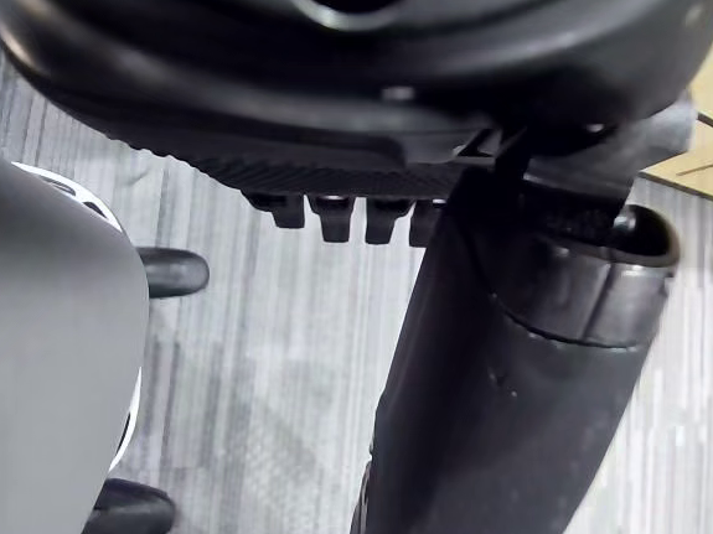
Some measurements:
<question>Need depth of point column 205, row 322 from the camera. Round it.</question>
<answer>59 cm</answer>
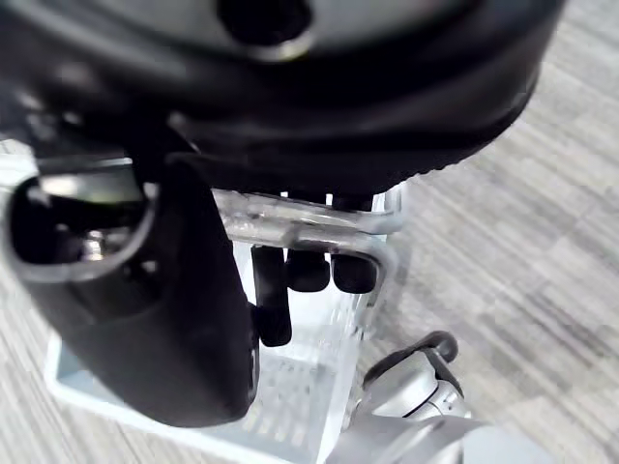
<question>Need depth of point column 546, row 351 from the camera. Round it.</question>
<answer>53 cm</answer>
